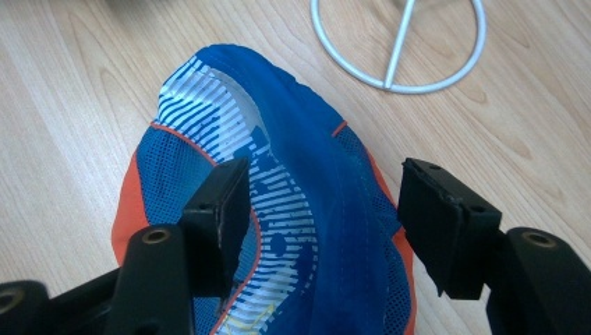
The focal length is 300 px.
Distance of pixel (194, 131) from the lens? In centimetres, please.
Looks like 15.8 centimetres.
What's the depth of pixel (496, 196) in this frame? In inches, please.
8.3 inches or so.
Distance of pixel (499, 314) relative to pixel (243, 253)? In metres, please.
About 0.124 metres, straight-line.
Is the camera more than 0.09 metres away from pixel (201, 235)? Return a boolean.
false
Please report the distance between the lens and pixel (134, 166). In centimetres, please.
Estimated at 16.0 centimetres.
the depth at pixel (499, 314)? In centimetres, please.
The depth is 6.3 centimetres.
